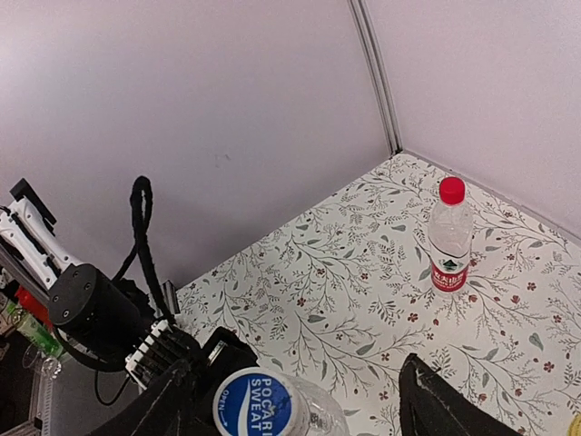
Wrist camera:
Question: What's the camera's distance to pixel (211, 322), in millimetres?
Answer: Roughly 600 millimetres from the viewpoint.

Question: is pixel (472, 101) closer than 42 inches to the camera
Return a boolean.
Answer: true

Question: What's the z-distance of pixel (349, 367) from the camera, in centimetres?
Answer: Maybe 43.2 centimetres.

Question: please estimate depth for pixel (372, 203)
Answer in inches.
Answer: It's 27.6 inches away.

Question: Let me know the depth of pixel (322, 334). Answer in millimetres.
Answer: Estimated at 494 millimetres.

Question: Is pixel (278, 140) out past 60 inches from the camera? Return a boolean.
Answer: false

